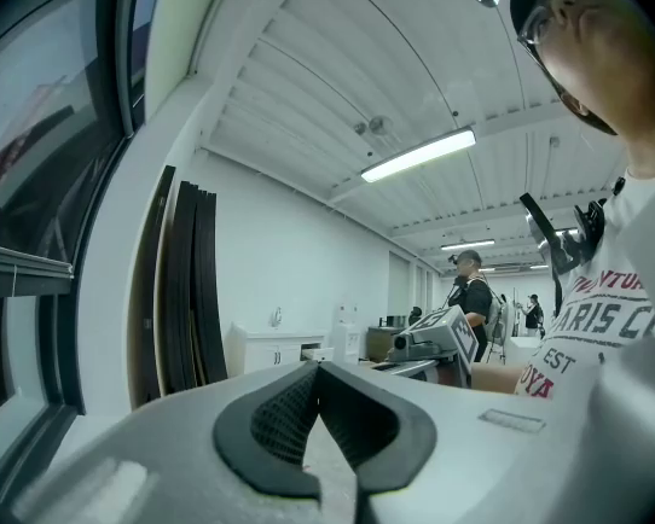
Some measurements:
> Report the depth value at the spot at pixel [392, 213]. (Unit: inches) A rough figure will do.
132
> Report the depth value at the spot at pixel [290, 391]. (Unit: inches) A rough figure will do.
3
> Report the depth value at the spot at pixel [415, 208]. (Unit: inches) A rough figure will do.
122
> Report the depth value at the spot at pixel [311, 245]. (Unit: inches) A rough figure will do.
105
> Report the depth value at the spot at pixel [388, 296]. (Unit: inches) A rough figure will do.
159
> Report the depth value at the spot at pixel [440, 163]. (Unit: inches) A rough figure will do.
78
